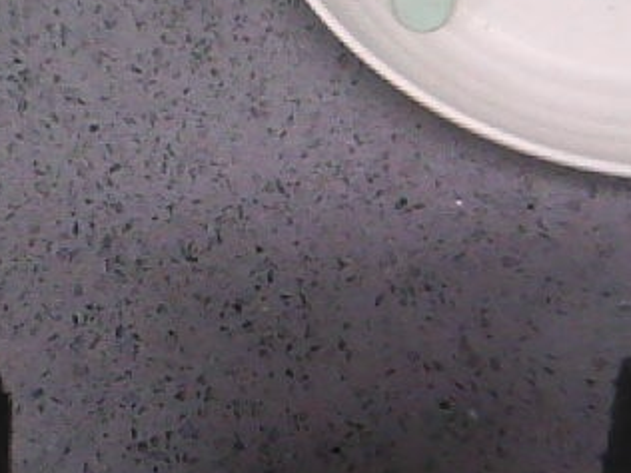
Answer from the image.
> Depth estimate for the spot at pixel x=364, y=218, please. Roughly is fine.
About 26 cm.
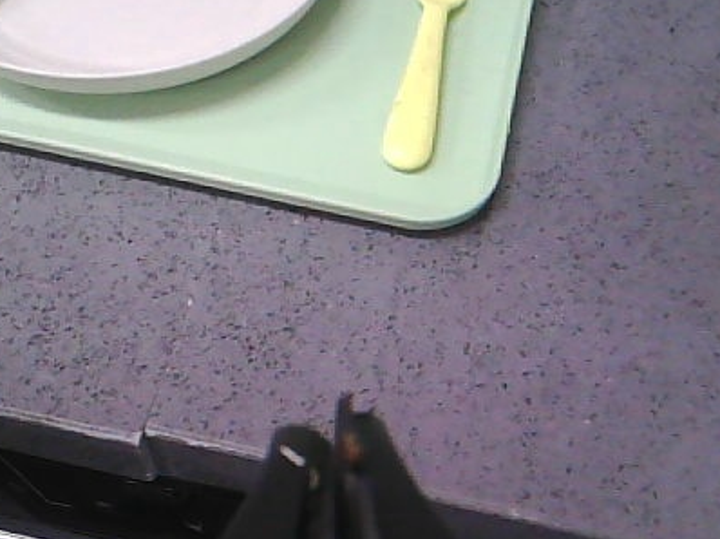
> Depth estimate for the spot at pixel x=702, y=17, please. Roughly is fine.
About 46 cm.
